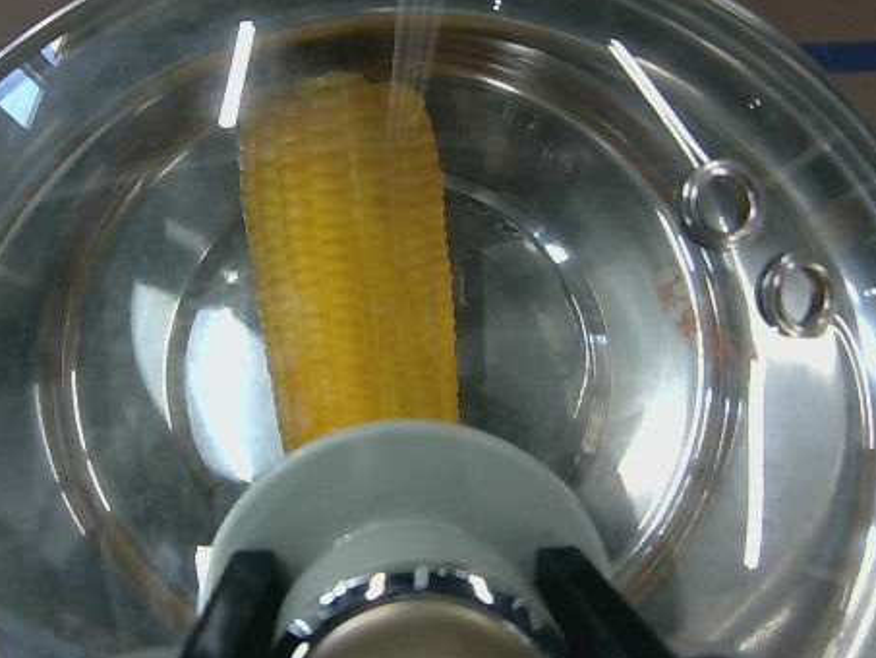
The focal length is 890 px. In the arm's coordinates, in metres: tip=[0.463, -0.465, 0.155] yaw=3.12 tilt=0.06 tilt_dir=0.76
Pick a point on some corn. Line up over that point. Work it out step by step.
Corn: at (343, 196)
Going straight down, the gripper lands at: (392, 368)
Gap right in the image: about -0.012 m
Gap up in the image: about 0.068 m
Image right, in the arm's axes = (cos(yaw), sin(yaw)) = (cos(3.12), sin(3.12)) = (-1.000, 0.022)
Image up, in the arm's axes = (-sin(yaw), cos(yaw)) = (-0.022, -1.000)
Move = gap right * image right + gap up * image up = -0.012 * (-1.000, 0.022) + 0.068 * (-0.022, -1.000) = (0.011, -0.068) m
Target = tip + move = (0.463, -0.465) + (0.011, -0.068) = (0.474, -0.533) m
Length of the move = sqrt(0.011^2 + (-0.068)^2) = 0.069 m
Lined up to begin with (within 0.02 m)? 0.069 >= 0.02, so no
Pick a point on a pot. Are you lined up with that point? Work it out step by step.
Pot: at (700, 268)
Going straight down, the gripper lands at: (392, 368)
Gap right in the image: about 0.075 m
Gap up in the image: about 0.049 m
Image right, in the arm's axes = (cos(yaw), sin(yaw)) = (cos(3.12), sin(3.12)) = (-1.000, 0.022)
Image up, in the arm's axes = (-sin(yaw), cos(yaw)) = (-0.022, -1.000)
Move = gap right * image right + gap up * image up = 0.075 * (-1.000, 0.022) + 0.049 * (-0.022, -1.000) = (-0.076, -0.047) m
Target = tip + move = (0.463, -0.465) + (-0.076, -0.047) = (0.387, -0.512) m
Length of the move = sqrt((-0.076)^2 + (-0.047)^2) = 0.089 m
Lined up (within 0.02 m)? 0.089 >= 0.02, so no
